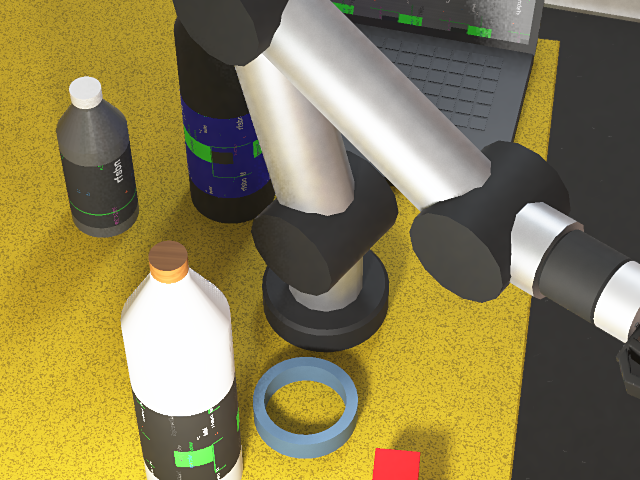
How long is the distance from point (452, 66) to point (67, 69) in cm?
42.4

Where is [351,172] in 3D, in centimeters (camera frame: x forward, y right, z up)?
(151.1, 2.8, 6.1)

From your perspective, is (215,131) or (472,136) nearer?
(215,131)

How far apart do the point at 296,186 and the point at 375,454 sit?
0.247 m

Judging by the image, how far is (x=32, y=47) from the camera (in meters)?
1.874

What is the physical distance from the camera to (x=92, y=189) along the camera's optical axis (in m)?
1.641

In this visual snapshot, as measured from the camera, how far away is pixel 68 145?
1605 mm

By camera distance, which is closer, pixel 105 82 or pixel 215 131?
pixel 215 131

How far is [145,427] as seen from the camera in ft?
4.649

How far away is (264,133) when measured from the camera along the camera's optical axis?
4.751ft

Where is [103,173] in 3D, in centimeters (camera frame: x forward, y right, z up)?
(162.6, -21.0, 6.4)

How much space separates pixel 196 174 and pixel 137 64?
0.237 metres

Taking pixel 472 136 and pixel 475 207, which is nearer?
pixel 475 207

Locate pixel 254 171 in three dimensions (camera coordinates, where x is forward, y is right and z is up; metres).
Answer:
(1.659, -0.065, 0.068)

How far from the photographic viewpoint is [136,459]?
5.030ft

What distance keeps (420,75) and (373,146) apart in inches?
18.41

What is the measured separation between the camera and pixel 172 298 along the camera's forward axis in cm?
129.7

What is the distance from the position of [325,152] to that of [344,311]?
0.648 feet

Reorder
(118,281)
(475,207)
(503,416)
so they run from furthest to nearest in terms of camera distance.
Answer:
(118,281)
(503,416)
(475,207)

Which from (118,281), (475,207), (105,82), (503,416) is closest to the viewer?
(475,207)

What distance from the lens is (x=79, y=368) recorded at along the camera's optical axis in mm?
1597

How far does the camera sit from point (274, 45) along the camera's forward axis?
1361 millimetres
